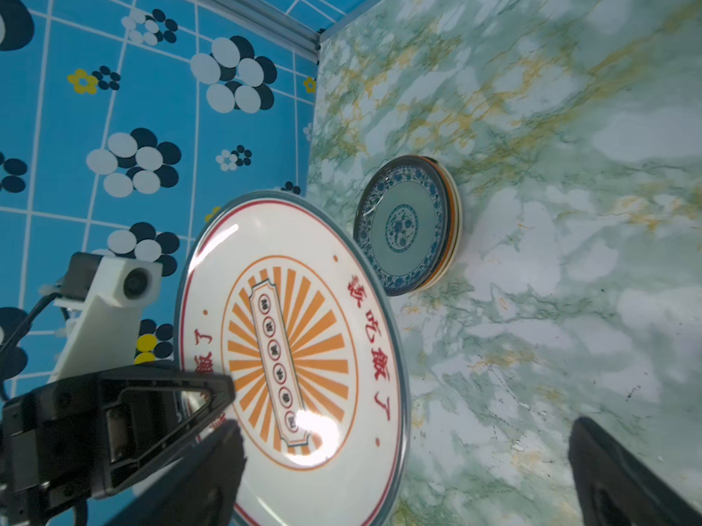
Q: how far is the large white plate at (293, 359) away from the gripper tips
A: Around 3.9 in, I'd say.
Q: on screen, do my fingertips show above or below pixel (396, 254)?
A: The fingertips appear below pixel (396, 254) in the picture.
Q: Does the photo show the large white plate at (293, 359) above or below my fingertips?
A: The large white plate at (293, 359) appears above the fingertips in the photo.
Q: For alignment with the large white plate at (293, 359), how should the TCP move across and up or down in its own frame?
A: It's 2.2 in to the left and 1.6 in down in the gripper's frame.
